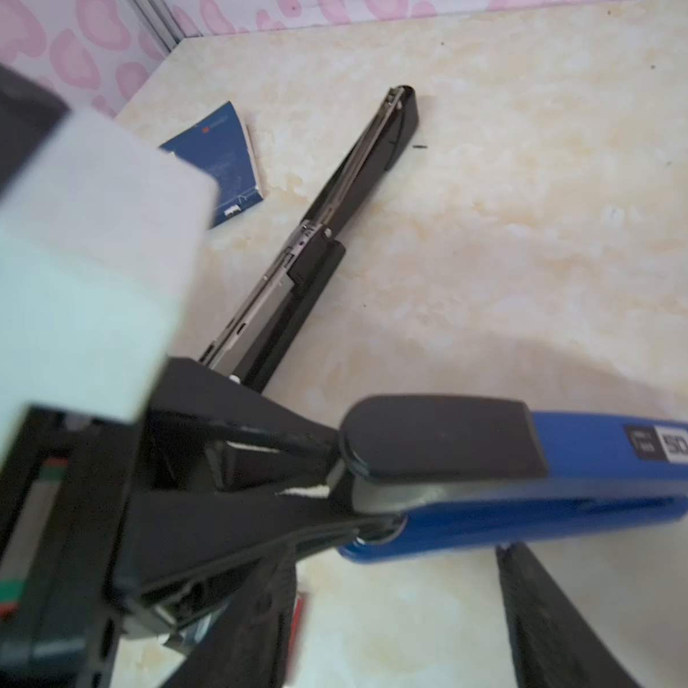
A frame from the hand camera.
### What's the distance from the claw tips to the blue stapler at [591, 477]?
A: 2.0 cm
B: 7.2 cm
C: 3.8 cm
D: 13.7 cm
B: 7.2 cm

